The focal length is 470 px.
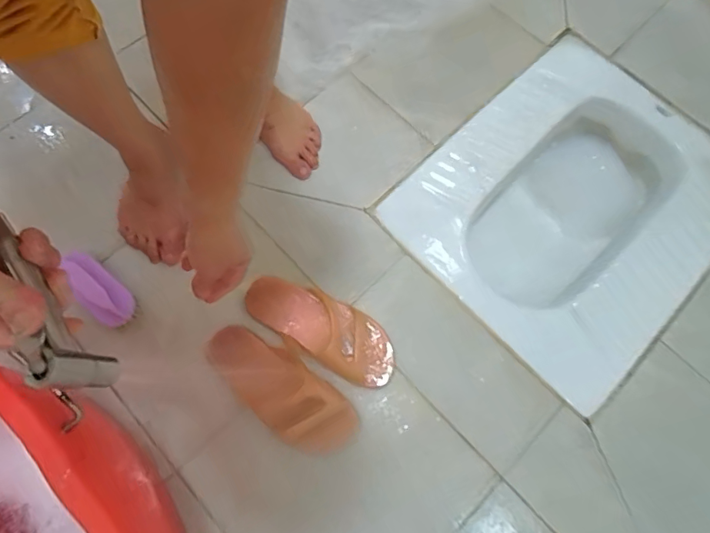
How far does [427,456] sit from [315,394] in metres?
0.172

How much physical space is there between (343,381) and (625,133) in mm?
646

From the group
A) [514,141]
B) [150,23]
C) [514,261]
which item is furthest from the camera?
[514,261]

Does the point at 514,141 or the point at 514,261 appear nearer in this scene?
the point at 514,141

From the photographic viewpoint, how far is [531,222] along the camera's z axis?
0.900 m

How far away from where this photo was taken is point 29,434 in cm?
35.6

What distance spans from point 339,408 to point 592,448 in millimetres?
354

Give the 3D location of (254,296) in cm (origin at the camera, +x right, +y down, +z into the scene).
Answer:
(-14.7, 4.3, 68.4)

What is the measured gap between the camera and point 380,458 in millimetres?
638

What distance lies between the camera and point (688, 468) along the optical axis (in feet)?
2.168

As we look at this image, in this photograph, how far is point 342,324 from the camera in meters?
0.664

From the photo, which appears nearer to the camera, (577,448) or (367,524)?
(367,524)

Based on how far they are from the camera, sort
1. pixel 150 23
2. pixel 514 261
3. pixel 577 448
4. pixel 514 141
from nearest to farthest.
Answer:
pixel 150 23 → pixel 577 448 → pixel 514 141 → pixel 514 261

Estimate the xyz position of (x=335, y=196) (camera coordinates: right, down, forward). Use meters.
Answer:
(-0.031, -0.114, 0.748)

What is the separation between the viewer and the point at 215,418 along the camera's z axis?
631 mm

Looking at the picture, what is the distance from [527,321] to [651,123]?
424 mm

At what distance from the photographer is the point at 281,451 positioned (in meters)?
0.625

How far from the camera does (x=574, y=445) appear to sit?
67.5 centimetres

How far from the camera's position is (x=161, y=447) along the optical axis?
0.631 m

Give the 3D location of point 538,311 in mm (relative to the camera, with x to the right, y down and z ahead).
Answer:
(274, 65, 713)

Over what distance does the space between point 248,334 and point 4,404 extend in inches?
12.69

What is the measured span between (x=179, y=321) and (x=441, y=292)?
0.381 metres

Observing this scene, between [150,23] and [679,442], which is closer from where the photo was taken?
[150,23]
